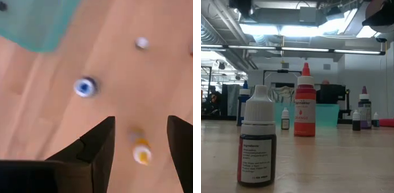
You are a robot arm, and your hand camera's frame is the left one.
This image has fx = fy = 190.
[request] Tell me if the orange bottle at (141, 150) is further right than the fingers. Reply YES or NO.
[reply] YES
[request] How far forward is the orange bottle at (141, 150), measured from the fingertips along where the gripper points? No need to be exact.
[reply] 15 cm
